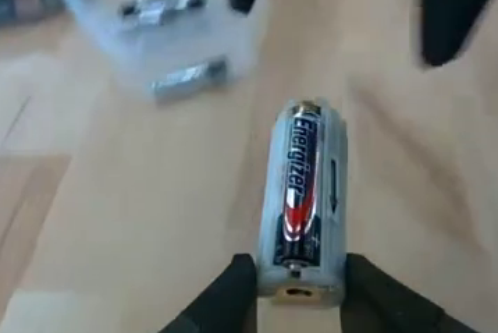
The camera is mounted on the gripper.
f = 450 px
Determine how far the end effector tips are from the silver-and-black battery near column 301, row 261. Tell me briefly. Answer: The separation between the fingertips and the silver-and-black battery near column 301, row 261 measures 0.5 in.
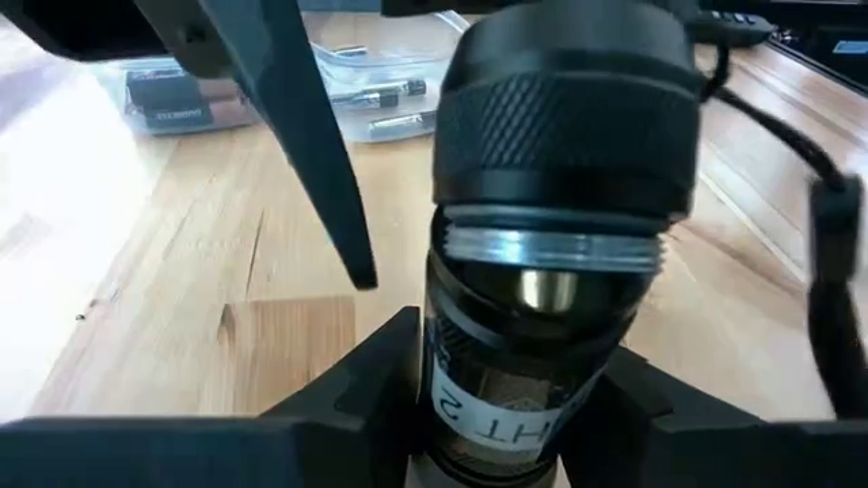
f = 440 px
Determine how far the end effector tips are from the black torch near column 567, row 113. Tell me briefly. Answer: The separation between the fingertips and the black torch near column 567, row 113 measures 2.9 in.
